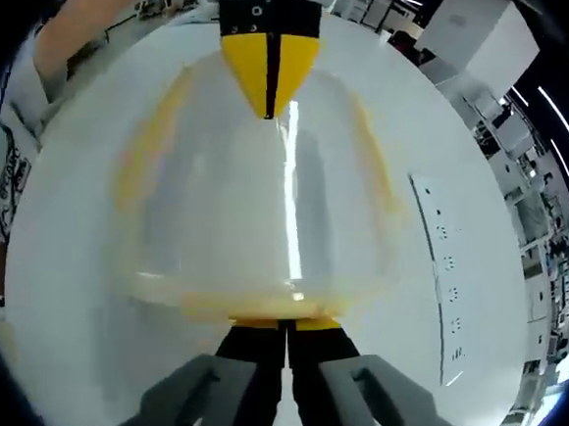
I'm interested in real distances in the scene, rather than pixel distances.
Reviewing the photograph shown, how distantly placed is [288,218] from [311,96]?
0.20 metres

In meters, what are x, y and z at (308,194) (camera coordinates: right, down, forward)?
(0.022, -0.017, 0.191)

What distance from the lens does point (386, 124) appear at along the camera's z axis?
0.29 meters

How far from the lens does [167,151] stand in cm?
17.5

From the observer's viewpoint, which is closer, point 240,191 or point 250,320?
point 250,320

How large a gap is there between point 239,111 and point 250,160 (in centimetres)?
7.9

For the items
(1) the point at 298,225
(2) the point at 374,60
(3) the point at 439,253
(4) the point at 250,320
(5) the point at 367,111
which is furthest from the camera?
(2) the point at 374,60

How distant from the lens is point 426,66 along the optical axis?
100.2 cm

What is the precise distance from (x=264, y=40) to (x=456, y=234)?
0.33 meters

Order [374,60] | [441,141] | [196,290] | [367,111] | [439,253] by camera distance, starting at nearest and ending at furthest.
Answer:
[196,290] < [439,253] < [367,111] < [441,141] < [374,60]

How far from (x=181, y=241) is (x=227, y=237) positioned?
36 mm

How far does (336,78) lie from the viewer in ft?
1.07

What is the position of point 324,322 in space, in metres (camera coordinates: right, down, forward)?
(0.018, 0.049, 0.082)

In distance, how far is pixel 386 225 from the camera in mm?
199

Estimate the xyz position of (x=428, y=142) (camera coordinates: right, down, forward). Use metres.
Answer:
(0.284, -0.142, 0.321)

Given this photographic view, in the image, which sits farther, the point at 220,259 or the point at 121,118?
the point at 121,118

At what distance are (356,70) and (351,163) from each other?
340 millimetres

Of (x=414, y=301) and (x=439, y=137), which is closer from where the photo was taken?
(x=414, y=301)

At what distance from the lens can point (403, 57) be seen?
0.81 m

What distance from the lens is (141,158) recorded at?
0.17 meters

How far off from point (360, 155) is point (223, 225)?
0.18 metres

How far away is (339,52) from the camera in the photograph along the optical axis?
1.411 feet

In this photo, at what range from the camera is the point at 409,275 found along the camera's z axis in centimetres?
18.1
